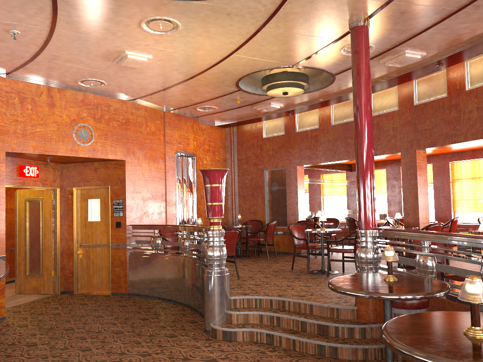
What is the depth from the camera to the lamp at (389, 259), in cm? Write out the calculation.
Edge pixels: (389, 245), (389, 281)
Real size parallel to the image plane ≈ 27.4 cm
Size in pixels = 281 - 245 = 36 px
Focal length ≈ 420 px
Distance = focal length * real size / size in pixels = 420 * 27.4 / 36 = 319.7 cm
